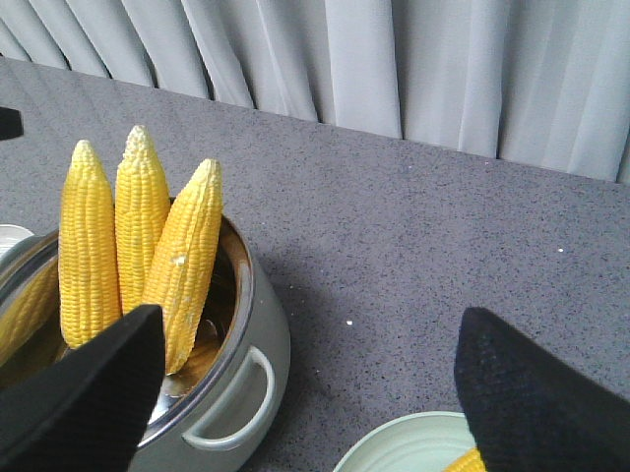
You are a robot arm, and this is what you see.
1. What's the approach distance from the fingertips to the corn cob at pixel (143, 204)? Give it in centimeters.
about 27.1 cm
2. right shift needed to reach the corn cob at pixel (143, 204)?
no
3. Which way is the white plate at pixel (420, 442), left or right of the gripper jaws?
right
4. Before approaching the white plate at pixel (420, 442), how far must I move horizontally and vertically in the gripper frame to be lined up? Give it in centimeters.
8.4 cm right / 22.7 cm down
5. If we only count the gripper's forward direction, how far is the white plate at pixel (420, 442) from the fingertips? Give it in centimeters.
about 19.1 cm
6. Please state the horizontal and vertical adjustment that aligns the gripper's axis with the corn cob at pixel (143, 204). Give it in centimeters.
13.6 cm left / 5.8 cm down
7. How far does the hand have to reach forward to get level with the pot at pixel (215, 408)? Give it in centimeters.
about 15.0 cm
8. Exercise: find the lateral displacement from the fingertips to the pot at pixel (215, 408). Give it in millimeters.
63 mm left
